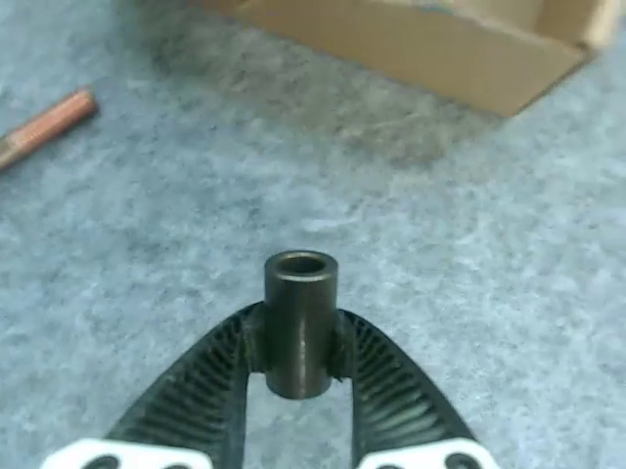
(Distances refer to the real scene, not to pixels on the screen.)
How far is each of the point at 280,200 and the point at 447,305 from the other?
0.230 ft

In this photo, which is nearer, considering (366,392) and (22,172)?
(366,392)

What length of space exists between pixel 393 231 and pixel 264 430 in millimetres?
84

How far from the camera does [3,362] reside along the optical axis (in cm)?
16.0

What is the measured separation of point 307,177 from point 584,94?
10.3 centimetres

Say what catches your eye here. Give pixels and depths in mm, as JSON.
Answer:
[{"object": "grey desk", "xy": [489, 254], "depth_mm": 156}, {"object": "box", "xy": [421, 44], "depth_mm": 128}, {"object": "dark sleeve", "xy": [298, 319], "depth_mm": 109}, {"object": "copper bolt", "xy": [44, 130], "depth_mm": 156}]

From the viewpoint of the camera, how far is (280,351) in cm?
11.3

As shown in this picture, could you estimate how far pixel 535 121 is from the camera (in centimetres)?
15.8

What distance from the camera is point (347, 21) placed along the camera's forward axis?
0.431ft

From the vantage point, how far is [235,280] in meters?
0.16

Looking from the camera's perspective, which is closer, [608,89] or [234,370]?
[234,370]

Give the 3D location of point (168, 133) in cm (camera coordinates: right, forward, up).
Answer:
(-5.7, 16.2, 3.7)

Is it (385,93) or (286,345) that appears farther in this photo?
(385,93)

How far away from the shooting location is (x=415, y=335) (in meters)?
0.15

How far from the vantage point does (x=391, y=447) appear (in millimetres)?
79

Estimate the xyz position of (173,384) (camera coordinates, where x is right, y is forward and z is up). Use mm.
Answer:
(-31, 90, -30)

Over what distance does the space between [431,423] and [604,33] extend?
9.9 centimetres

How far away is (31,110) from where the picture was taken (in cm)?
16.4
